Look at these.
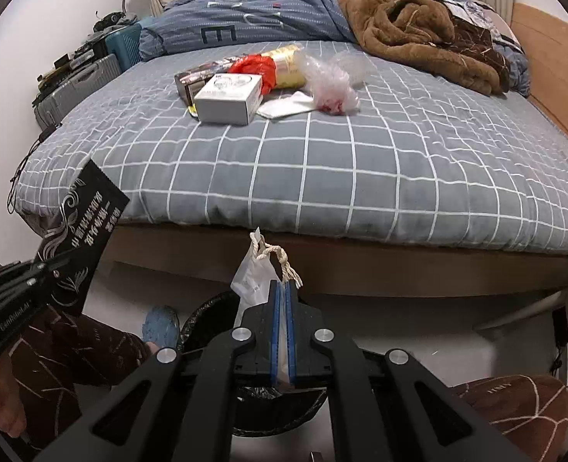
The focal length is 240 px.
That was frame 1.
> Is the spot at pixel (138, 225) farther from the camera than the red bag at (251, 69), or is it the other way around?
the spot at pixel (138, 225)
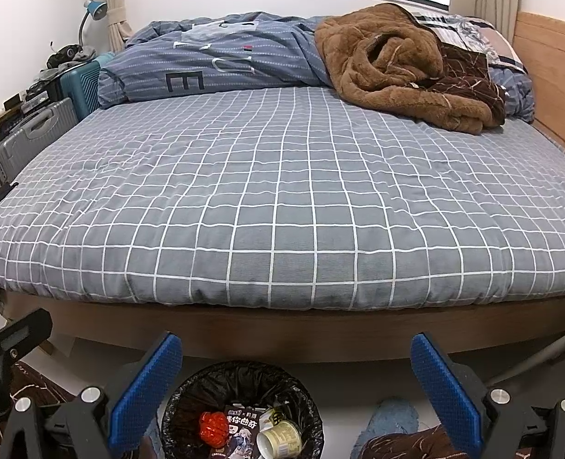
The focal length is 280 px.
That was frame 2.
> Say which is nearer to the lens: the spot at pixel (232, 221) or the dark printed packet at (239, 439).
the spot at pixel (232, 221)
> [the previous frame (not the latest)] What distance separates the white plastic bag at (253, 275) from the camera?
5.3 inches
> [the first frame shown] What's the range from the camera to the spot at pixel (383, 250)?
11.3 inches
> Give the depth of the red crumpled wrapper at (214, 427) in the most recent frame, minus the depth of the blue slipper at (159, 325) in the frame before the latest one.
-4.7 inches
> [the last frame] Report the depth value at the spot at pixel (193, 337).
17.1 inches
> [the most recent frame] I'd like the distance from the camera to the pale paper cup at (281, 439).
17.1 inches
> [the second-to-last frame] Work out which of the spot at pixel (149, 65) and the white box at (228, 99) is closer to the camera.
the white box at (228, 99)
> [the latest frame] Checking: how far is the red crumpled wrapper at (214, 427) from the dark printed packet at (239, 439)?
2.4 inches
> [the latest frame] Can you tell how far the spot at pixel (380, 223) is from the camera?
14.0 inches
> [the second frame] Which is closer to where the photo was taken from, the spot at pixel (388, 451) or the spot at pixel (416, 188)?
the spot at pixel (388, 451)
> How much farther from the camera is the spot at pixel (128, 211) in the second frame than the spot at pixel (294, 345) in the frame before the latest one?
12.5 inches
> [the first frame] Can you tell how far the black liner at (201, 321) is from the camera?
16.4 inches
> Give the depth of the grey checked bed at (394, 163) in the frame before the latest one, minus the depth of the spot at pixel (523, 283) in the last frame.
-2.8 inches
